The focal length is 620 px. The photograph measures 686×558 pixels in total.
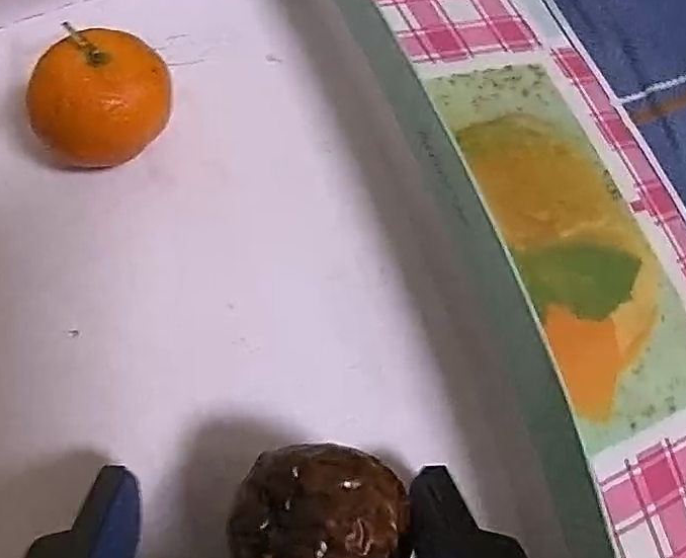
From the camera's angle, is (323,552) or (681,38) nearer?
(323,552)

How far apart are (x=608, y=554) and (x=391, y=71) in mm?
111

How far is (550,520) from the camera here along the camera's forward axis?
111mm

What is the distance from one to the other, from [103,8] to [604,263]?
0.526 feet

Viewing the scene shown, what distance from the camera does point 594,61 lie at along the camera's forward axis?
0.598ft

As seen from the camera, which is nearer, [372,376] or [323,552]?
[323,552]

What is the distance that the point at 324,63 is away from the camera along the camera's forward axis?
16.2cm

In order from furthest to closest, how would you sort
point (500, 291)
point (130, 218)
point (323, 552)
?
point (130, 218)
point (500, 291)
point (323, 552)

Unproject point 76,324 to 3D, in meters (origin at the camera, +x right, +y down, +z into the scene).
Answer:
(-0.058, 0.010, 0.127)

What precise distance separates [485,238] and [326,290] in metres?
0.037

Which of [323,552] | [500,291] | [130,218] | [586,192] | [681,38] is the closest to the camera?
[323,552]

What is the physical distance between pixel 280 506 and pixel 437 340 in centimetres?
5.6

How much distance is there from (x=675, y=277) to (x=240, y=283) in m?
0.115

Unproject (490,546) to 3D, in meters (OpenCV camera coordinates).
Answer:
(0.023, 0.039, 0.085)

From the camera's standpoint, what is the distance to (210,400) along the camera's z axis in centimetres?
12.4

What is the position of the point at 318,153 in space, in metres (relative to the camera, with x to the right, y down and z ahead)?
(-0.006, -0.031, 0.151)

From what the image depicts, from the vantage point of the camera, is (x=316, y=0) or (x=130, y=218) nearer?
(x=130, y=218)

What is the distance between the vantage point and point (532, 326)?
0.111 metres

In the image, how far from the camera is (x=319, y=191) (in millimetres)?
146

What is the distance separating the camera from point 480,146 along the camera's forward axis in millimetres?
162

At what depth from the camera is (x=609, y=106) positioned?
0.574 feet

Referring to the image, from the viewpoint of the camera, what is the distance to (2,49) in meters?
0.158

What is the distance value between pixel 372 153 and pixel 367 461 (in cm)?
8.0
